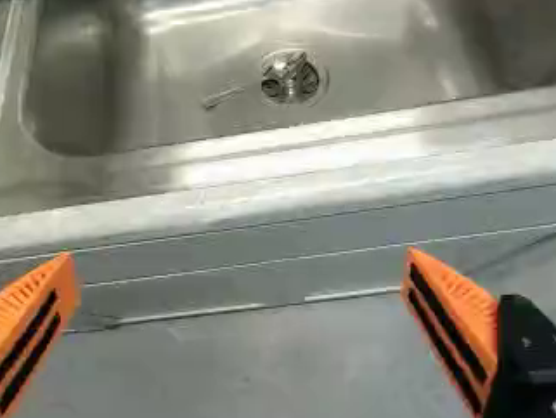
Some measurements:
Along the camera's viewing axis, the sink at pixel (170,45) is 62.5 cm out.
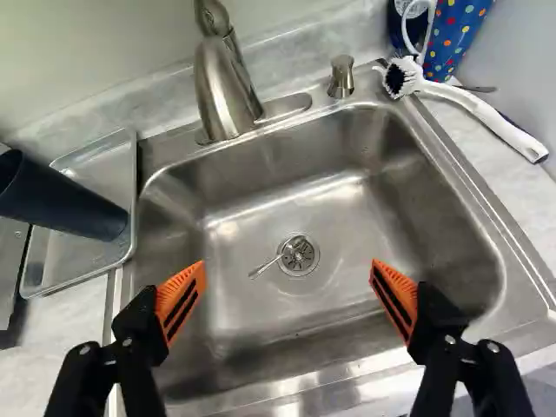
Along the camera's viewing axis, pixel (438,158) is 33.8 cm out.
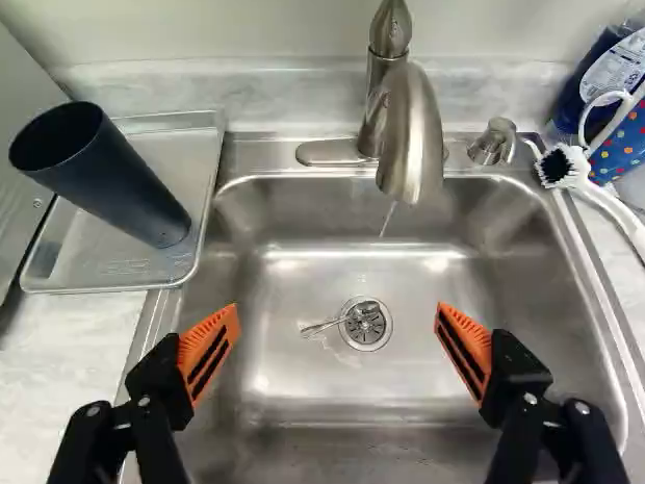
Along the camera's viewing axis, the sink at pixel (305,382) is 46.6 cm out.
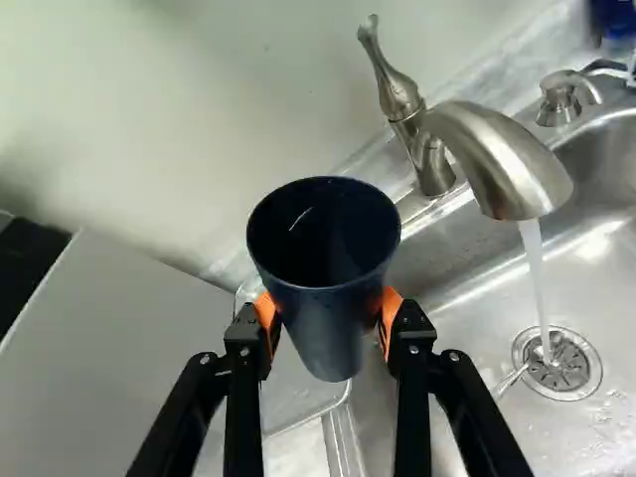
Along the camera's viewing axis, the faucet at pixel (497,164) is 15.2 cm out.
